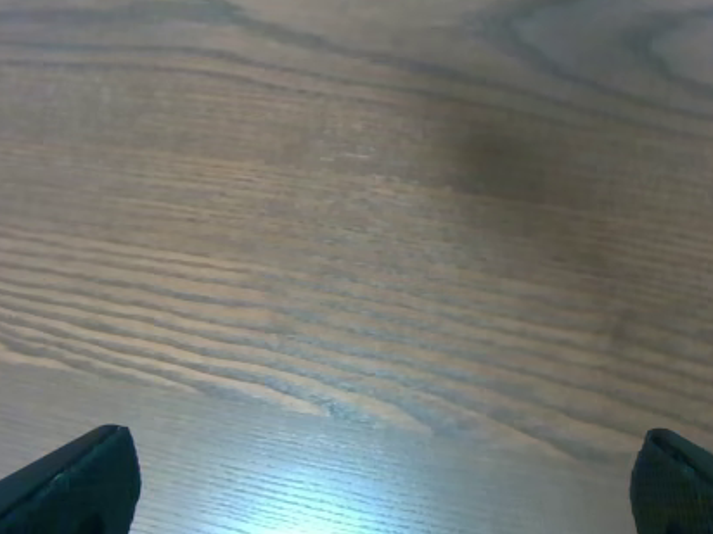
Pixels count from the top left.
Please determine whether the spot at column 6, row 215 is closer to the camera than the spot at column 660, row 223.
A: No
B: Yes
A
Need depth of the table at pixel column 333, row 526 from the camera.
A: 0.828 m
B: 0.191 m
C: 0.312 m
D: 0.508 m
C
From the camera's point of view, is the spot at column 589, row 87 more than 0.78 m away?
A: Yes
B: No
B
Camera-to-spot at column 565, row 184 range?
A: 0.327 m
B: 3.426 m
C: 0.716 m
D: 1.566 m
A
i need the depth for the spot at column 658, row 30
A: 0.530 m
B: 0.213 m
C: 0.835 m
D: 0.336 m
D
